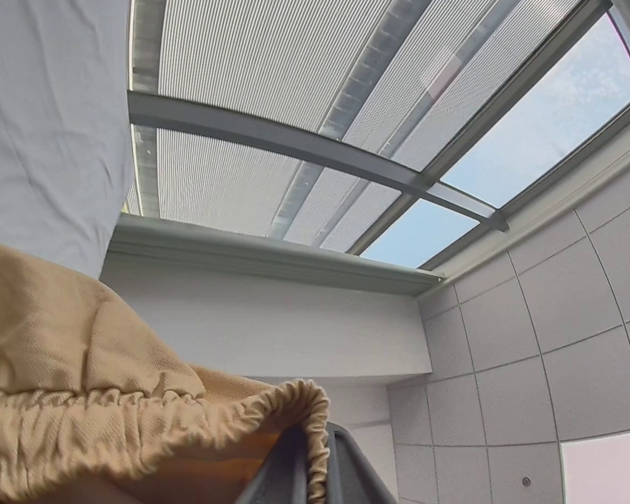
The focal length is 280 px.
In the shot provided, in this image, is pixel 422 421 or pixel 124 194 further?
pixel 422 421

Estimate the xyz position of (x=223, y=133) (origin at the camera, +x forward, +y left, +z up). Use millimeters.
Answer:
(1231, 417, 549)

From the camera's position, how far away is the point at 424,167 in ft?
5.580

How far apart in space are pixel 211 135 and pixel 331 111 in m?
0.591

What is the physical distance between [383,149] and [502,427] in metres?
2.177

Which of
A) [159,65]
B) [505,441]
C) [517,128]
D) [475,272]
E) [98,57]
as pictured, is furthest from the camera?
[475,272]

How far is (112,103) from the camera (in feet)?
2.706

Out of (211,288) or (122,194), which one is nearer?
(122,194)

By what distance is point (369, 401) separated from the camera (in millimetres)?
2678

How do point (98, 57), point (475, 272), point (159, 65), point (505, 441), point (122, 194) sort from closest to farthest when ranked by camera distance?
point (98, 57), point (159, 65), point (122, 194), point (505, 441), point (475, 272)

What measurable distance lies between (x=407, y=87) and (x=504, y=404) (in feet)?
7.309

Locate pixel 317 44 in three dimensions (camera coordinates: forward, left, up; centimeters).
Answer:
(104.3, -1.3, 86.7)

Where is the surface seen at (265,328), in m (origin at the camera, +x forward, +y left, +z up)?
(2.016, 0.365, -0.558)

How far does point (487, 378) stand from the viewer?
1.924 metres

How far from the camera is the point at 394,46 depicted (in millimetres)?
1059

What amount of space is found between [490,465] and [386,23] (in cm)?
290.1

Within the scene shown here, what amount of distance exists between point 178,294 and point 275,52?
5.215 ft

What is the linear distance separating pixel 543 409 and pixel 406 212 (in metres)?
1.705

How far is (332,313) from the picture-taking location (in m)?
2.322

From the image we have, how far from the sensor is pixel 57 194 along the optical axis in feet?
1.972

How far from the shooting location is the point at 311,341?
83.43 inches

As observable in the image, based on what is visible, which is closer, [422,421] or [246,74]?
[246,74]

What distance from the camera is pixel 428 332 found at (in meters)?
2.599
